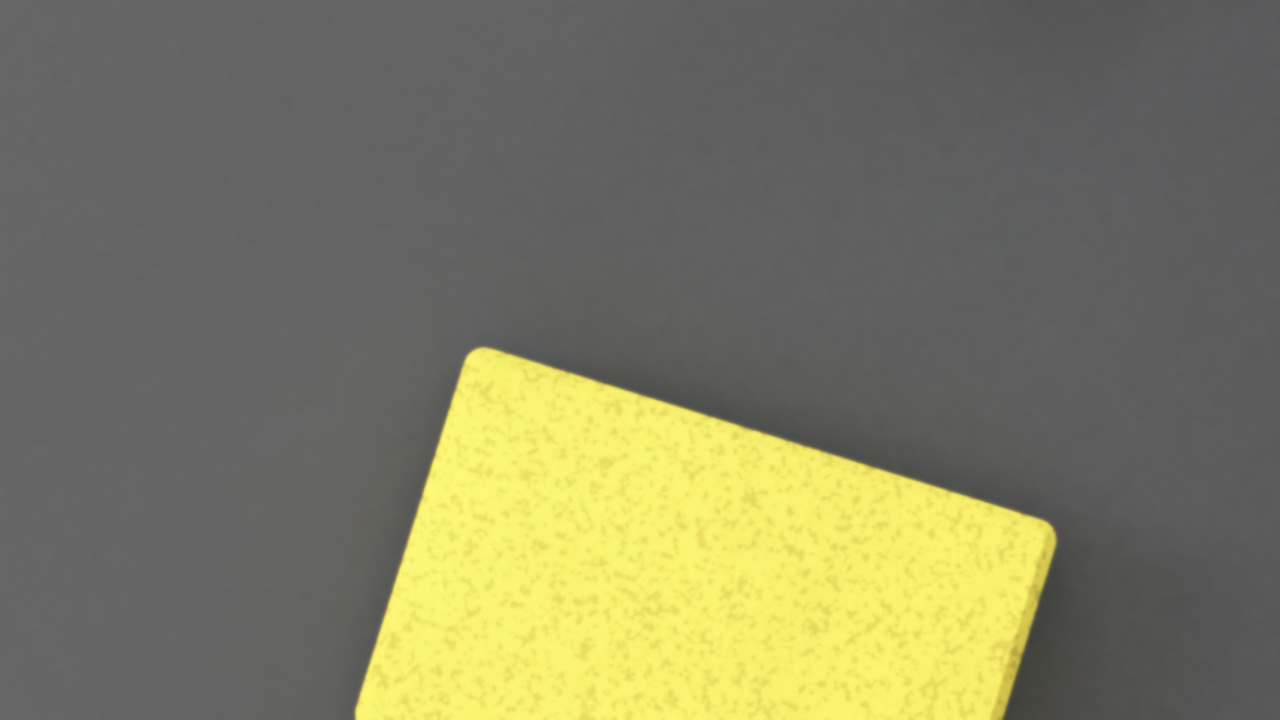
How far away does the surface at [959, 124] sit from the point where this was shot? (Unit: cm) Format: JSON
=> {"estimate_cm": 84}
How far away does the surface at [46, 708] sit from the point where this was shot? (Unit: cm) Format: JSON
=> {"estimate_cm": 84}
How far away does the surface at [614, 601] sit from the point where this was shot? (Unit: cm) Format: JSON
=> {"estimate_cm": 81}
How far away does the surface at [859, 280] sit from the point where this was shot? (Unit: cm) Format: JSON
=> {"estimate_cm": 84}
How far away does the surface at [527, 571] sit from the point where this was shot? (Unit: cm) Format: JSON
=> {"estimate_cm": 81}
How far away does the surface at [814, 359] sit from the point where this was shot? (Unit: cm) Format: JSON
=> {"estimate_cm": 84}
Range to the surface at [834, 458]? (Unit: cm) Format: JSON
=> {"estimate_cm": 82}
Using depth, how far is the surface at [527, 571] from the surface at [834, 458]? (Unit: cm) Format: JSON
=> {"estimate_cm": 5}
